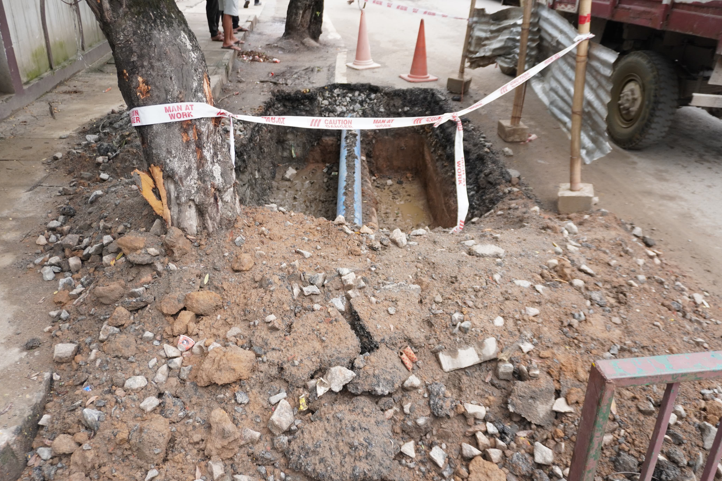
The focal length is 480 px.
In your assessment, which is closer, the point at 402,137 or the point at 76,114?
the point at 76,114

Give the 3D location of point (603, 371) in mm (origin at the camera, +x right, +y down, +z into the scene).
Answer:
(686, 370, 1361)

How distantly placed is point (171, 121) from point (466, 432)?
2263 mm

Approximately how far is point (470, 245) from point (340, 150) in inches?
122

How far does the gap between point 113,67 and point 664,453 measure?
8316 millimetres

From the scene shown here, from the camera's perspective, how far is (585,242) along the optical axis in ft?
11.0

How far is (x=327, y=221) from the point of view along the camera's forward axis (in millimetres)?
3387

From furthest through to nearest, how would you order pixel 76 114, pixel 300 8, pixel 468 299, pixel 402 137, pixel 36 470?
pixel 300 8
pixel 402 137
pixel 76 114
pixel 468 299
pixel 36 470

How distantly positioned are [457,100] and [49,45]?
539 cm

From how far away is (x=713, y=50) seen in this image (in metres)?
4.41

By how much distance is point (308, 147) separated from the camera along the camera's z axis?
671 centimetres

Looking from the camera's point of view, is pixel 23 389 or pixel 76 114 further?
pixel 76 114

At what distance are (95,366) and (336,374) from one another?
1207 mm

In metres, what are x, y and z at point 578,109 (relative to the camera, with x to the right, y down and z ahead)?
(1.67, -1.00, 3.71)

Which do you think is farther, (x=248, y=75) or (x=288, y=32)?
(x=288, y=32)

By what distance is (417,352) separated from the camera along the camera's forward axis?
8.14ft

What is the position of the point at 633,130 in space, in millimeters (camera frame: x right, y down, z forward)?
(2782, -1121, 4920)

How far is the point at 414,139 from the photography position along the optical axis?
6.82 meters

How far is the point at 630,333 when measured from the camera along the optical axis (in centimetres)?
256

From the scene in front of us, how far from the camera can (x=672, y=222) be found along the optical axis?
3.81 metres

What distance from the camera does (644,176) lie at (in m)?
4.53

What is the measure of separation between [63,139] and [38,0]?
102 inches

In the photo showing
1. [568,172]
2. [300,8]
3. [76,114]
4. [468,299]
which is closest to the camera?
[468,299]
